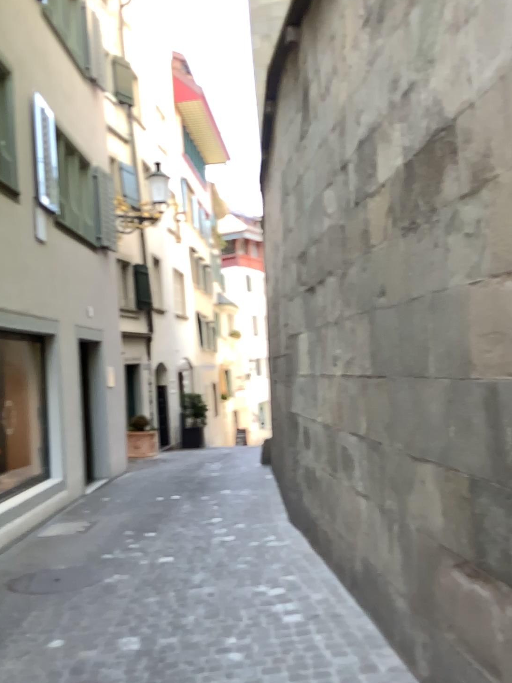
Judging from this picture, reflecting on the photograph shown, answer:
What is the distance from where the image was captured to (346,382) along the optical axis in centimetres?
450

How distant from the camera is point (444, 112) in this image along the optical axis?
9.28ft

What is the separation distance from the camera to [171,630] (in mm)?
4249

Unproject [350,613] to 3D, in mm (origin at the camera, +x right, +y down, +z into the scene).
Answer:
(538, 1548, 4246)

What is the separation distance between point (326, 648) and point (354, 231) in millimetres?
2242

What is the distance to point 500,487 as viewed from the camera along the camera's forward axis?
2471mm

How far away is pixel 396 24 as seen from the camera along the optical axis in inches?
132

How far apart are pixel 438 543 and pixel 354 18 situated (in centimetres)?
289

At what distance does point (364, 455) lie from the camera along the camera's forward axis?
418 cm

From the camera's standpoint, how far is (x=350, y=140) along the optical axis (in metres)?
4.24

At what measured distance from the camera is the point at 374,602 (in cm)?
406

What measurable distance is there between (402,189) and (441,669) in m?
2.07

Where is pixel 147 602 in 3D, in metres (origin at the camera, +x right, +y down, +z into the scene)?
(-0.69, 1.67, 4.79)

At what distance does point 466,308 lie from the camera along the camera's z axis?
271 centimetres

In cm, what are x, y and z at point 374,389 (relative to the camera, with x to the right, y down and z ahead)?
(63, 25, 393)

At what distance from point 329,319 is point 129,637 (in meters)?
2.28
